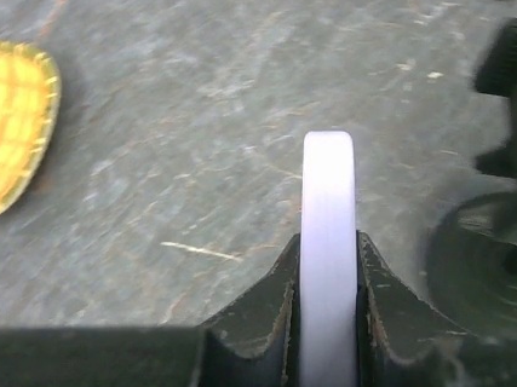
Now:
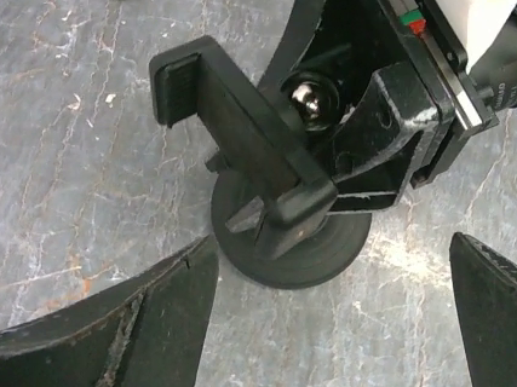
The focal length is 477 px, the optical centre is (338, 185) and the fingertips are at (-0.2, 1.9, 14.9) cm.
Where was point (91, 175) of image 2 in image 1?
[382, 127]
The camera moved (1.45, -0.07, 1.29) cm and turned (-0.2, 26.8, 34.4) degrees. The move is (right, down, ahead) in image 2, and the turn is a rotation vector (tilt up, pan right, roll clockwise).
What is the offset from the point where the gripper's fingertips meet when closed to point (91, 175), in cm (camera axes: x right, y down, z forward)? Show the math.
In image 1: (382, 127)
Lens distortion: small, but the point shifts too little to triangulate reliably
Depth by eye ≈ 32.9 cm
Right of the camera ≈ -17.2 cm
Down from the camera ≈ -0.7 cm
Offset = (right, down, depth) - fingertips = (-17.2, -0.7, 32.9) - (-0.2, 1.9, 14.9) = (-17.0, -2.6, 18.0) cm
Is that point where the fingertips would close? no
